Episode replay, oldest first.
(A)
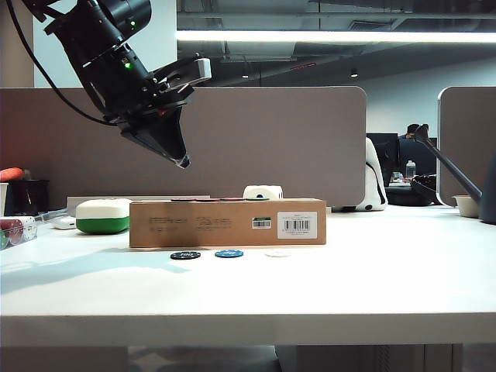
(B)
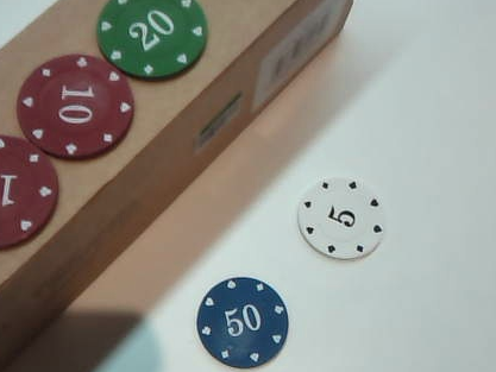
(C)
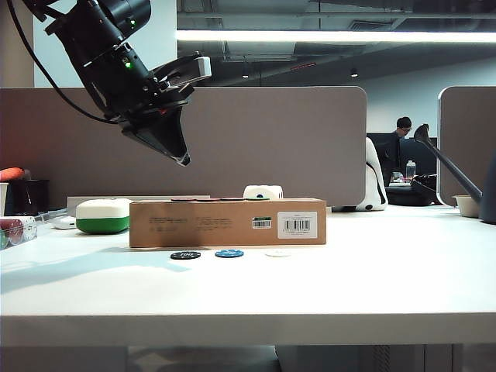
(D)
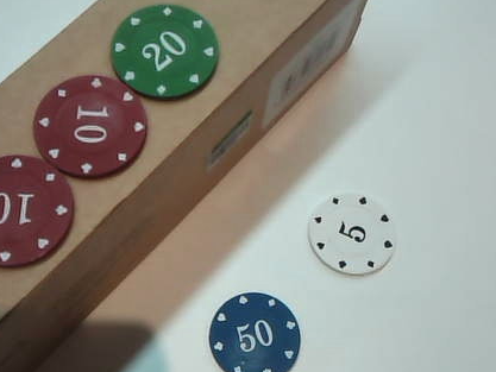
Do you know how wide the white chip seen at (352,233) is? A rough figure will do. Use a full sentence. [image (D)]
The breadth of the white chip seen at (352,233) is about 4 cm.
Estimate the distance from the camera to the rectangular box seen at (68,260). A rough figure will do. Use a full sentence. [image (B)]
Measured from the camera, the rectangular box seen at (68,260) is 19 cm away.
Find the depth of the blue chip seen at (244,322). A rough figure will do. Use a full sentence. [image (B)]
The camera sees the blue chip seen at (244,322) at a depth of 23 cm.
